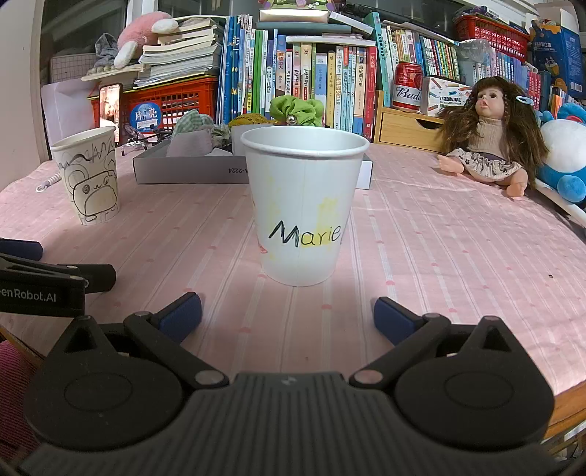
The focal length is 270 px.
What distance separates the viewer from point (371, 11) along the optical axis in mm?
478

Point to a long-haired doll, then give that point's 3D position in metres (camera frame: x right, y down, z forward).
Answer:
[491,132], at (0.377, -0.191, 0.384)

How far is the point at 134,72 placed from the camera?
496mm

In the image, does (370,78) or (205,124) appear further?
(370,78)

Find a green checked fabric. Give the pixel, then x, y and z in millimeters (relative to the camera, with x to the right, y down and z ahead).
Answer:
[192,123], at (-144, -164, 364)

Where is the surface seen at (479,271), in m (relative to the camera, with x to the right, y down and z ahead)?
(0.160, 0.031, 0.189)

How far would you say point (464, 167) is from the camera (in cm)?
40.9

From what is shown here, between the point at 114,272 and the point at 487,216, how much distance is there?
39.5 cm

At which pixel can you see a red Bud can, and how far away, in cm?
[407,86], 49.5 cm

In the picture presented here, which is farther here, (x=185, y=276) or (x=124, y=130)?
(x=124, y=130)

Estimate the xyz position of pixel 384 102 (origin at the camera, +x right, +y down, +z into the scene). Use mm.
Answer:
(220, -307, 558)

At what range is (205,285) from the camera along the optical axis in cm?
17.1

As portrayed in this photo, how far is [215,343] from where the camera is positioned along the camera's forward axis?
13.3 centimetres

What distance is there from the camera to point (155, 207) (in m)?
0.265

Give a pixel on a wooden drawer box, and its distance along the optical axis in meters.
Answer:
(403, 128), 0.552 meters

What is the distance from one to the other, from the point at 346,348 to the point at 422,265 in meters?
0.103

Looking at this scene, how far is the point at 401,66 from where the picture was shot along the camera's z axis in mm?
483

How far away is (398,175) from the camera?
38.5 cm

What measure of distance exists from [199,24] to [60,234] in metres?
0.564

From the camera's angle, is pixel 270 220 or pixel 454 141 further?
pixel 454 141

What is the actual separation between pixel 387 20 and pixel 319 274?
26.09 inches
